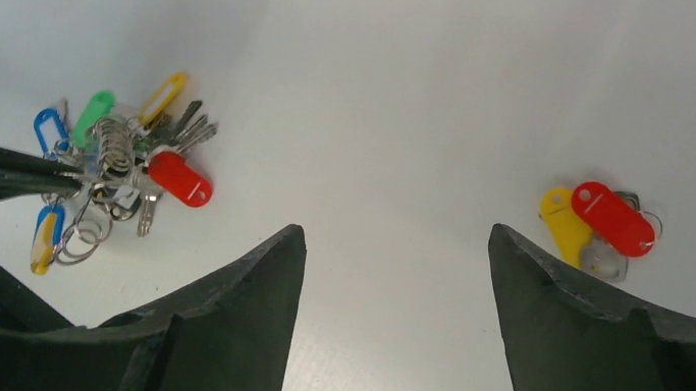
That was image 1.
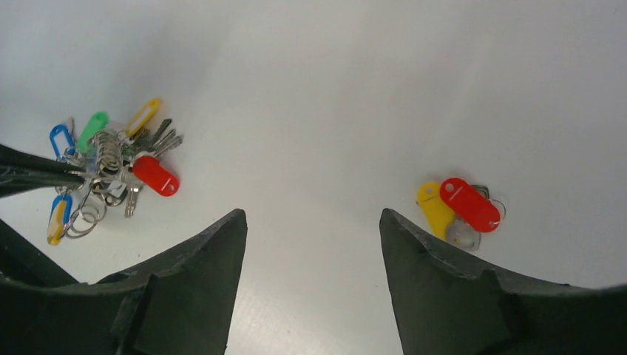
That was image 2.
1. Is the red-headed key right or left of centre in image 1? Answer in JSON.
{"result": "right"}
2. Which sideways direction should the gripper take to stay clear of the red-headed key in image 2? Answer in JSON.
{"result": "left"}
